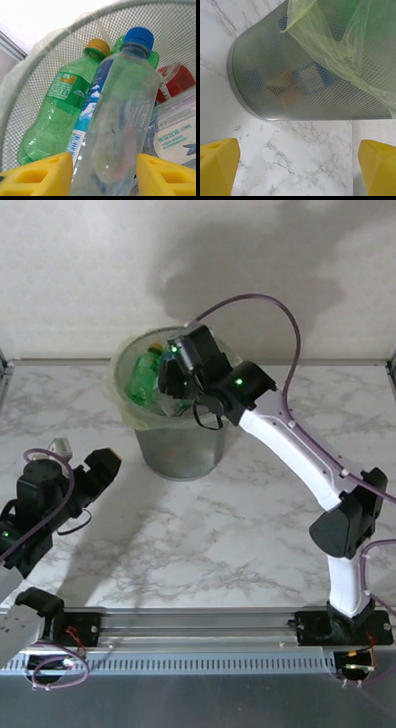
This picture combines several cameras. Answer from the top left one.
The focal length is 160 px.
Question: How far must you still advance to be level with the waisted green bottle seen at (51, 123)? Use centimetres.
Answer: 5.9 cm from the fingertips.

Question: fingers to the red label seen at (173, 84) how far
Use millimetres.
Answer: About 152 mm from the red label seen at (173, 84).

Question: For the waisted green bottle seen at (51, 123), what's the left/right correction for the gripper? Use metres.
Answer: 0.051 m to the left.

